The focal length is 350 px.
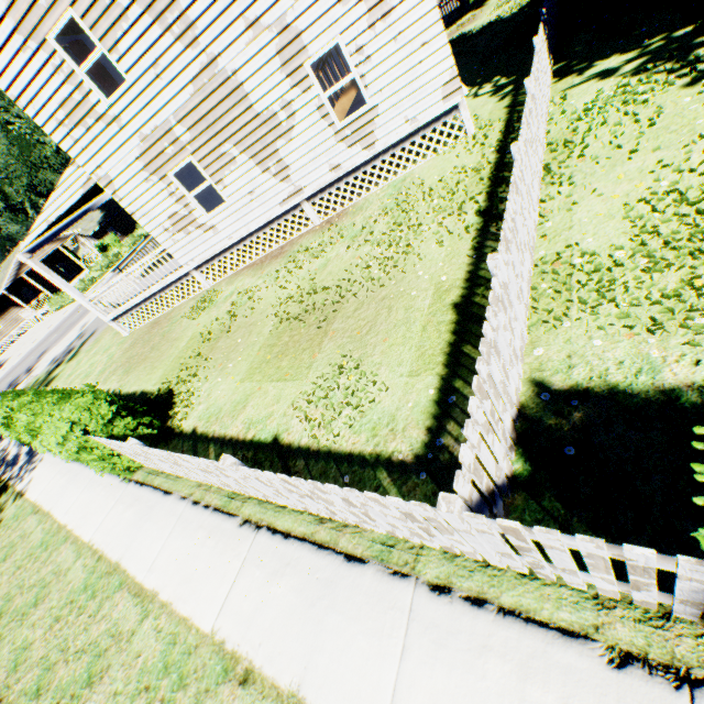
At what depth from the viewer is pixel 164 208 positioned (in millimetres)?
11172

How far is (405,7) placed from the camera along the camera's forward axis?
773 cm

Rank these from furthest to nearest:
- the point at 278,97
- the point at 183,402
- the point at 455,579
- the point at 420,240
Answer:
the point at 278,97 > the point at 183,402 > the point at 420,240 > the point at 455,579

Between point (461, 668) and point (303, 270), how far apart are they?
8557 mm

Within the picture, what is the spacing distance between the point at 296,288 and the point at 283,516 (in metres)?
5.88

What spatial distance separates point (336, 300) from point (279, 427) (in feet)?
9.88

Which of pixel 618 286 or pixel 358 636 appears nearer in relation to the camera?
pixel 358 636

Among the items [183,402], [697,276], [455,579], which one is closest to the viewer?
[455,579]

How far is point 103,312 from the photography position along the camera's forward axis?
47.5 feet

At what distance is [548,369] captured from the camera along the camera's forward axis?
3.92 meters

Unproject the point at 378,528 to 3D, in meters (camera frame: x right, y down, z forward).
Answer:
(0.27, 1.77, 3.53)

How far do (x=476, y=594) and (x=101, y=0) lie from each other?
42.2 ft

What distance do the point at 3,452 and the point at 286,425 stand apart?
14251 mm

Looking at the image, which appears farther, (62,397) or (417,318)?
(62,397)

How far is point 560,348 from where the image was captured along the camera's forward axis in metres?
4.01

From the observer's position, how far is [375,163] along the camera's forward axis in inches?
396

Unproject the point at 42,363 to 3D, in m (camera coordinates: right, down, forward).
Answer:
(-19.13, 0.71, 21.75)

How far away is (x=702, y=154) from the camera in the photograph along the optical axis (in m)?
4.76

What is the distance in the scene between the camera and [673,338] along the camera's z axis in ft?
11.3

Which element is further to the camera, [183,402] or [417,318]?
[183,402]

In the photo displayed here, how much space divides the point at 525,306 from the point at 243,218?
31.7ft

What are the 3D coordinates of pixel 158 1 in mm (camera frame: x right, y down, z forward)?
(-4304, -7811, 7848)

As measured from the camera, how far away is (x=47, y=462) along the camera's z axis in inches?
394
